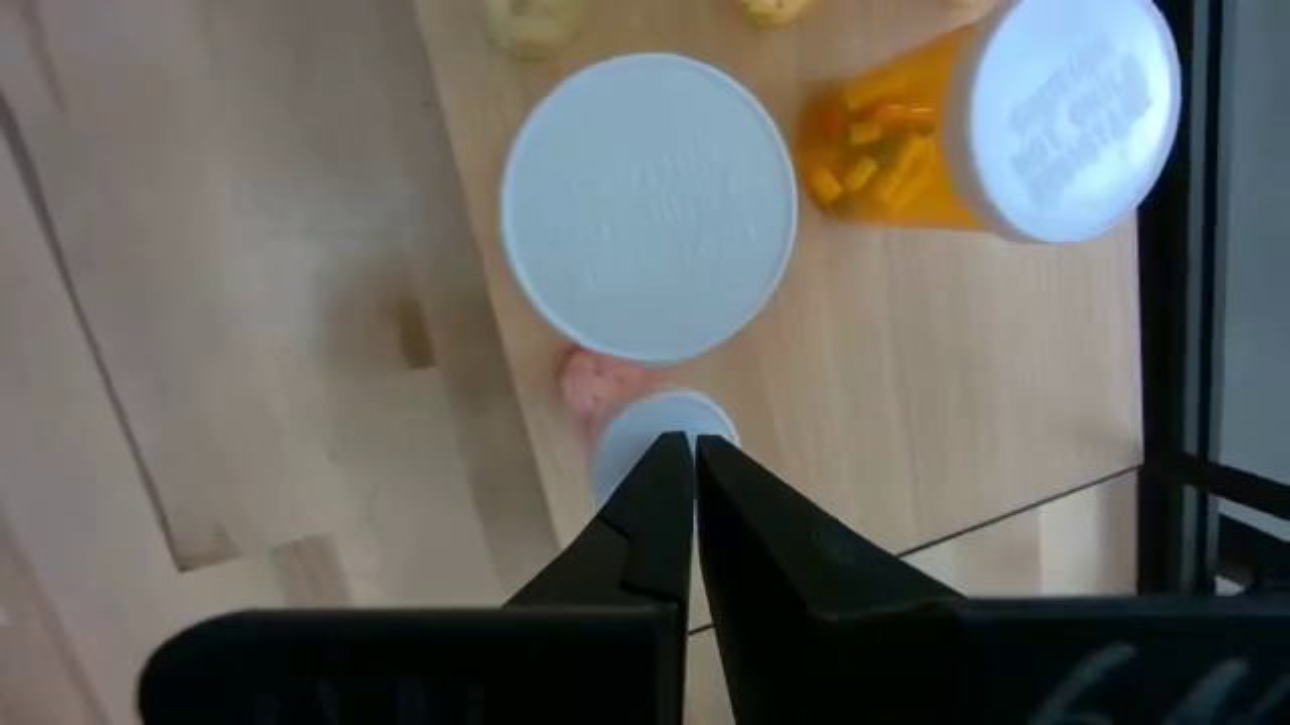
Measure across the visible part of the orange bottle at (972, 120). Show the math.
Physical size ≈ 7.7 cm
Edge pixels: (801, 120), (1176, 120)
Size in the image = 1176 - 801 = 375 px
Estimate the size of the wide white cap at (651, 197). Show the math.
Physical size ≈ 4.3 cm
Edge pixels: (600, 351), (697, 60)
Size in the image = sqrt((697 - 600)^2 + (351 - 60)^2) = 307 px
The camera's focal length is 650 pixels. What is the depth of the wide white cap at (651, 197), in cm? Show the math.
Depth = focal length * physical size / size in the image = 650 * 4.3 / 307 = 9.1 cm
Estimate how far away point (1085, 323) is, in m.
0.204
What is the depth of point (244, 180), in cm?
17.7
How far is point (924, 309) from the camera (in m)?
0.188
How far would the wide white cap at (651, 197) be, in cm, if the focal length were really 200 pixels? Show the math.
Depth = focal length * physical size / size in the image = 200 * 4.3 / 307 = 2.8 cm
